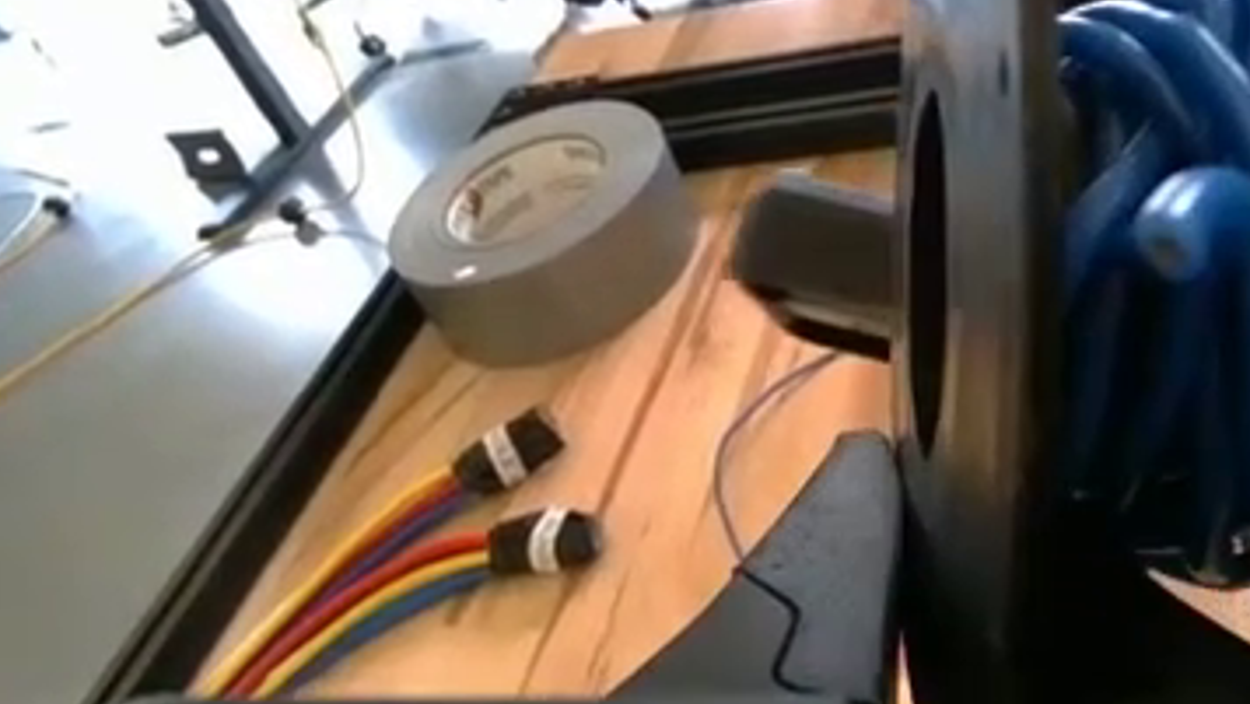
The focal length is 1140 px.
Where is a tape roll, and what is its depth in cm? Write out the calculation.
Location: (540, 239)
Edges: (427, 313), (672, 156)
Apparent span = sqrt((672 - 427)^2 + (313 - 156)^2) = 291 px
Real span ≈ 12.8 cm
Depth = focal length * real span / apparent span = 1140 * 12.8 / 291 = 50.1 cm
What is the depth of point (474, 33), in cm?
324.8
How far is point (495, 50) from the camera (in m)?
3.081
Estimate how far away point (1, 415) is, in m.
2.313
